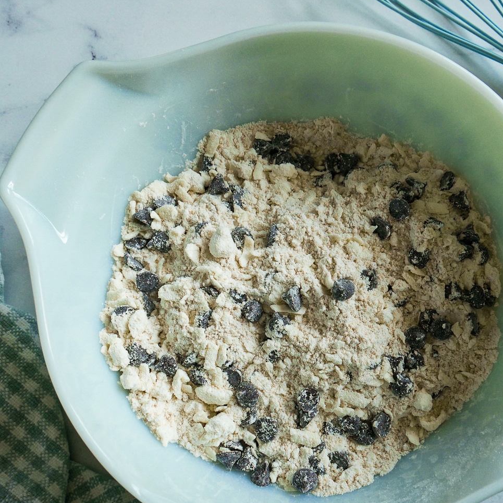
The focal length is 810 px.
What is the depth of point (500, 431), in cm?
33.3
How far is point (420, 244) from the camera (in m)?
0.35
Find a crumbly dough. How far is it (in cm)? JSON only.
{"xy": [322, 321], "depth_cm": 34.1}
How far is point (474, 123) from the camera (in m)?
0.34
